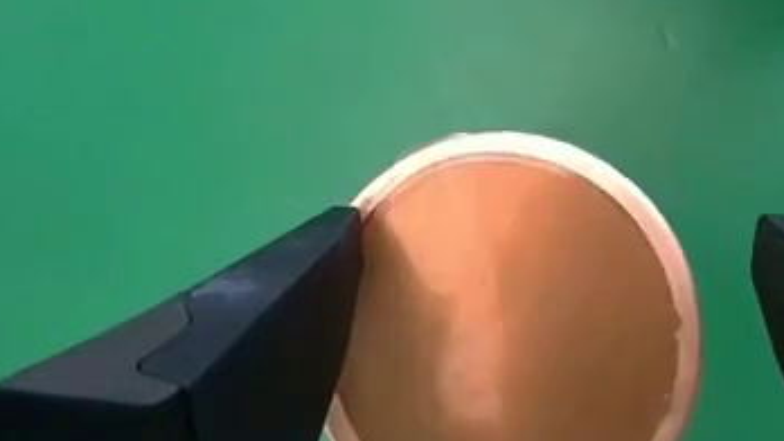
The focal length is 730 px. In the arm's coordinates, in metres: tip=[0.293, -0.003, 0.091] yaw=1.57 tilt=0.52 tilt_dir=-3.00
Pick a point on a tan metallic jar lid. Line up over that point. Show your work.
Tan metallic jar lid: at (514, 318)
Where the gripper would land: (540, 249)
Offset right in the image: about -0.003 m
Offset up in the image: about -0.010 m
Image right, in the arm's axes = (cos(yaw), sin(yaw)) = (cos(1.57), sin(1.57)) = (0.001, 1.000)
Image up, in the arm's axes = (-sin(yaw), cos(yaw)) = (-1.000, 0.001)
Move = offset right * image right + offset up * image up = -0.003 * (0.001, 1.000) + (-0.010) * (-1.000, 0.001) = (0.010, -0.003) m
Target = tip + move = (0.293, -0.003) + (0.010, -0.003) = (0.303, -0.006) m
Distance to move = sqrt(0.010^2 + (-0.003)^2) = 0.010 m
Lined up already (within 0.02 m)? 0.010 < 0.02, so yes
